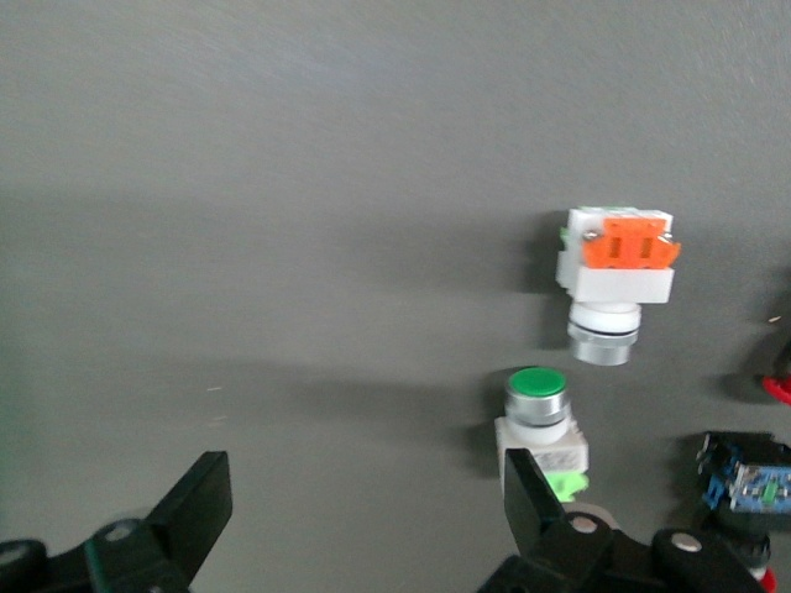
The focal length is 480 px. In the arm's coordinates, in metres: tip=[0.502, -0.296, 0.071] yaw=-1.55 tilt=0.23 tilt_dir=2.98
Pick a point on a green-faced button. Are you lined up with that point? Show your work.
Green-faced button: at (537, 382)
Spot straight below the gripper: (384, 377)
Error right in the picture ≈ 0.071 m
Error up in the picture ≈ 0.005 m
Picture right, in the arm's axes = (cos(yaw), sin(yaw)) = (cos(-1.55), sin(-1.55)) = (0.021, -1.000)
Picture up, in the arm's axes = (-sin(yaw), cos(yaw)) = (1.000, 0.021)
Move = error right × picture right + error up × picture up = 0.071 × (0.021, -1.000) + 0.005 × (1.000, 0.021) = (0.006, -0.071) m
Goal = tip + move = (0.502, -0.296) + (0.006, -0.071) = (0.508, -0.367) m
Length of the move = √(0.006² + (-0.071)²) = 0.071 m
Lined up (within 0.02 m)? 0.071 ≥ 0.02, so no
